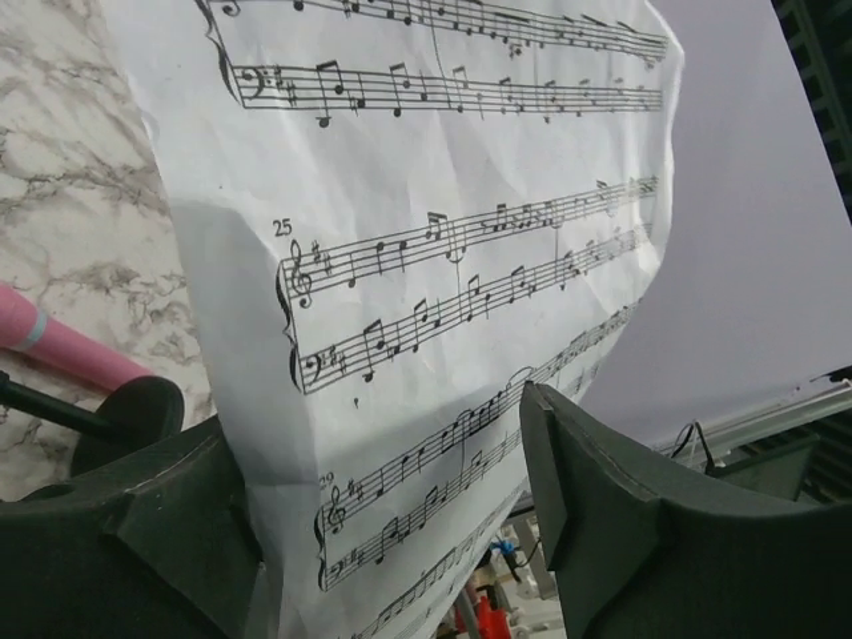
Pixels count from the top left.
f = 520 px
Input: Fingertips to the microphone at [31, 333], what's the distance?
Options: 392 millimetres | 1843 millimetres | 656 millimetres | 1100 millimetres
Output: 392 millimetres
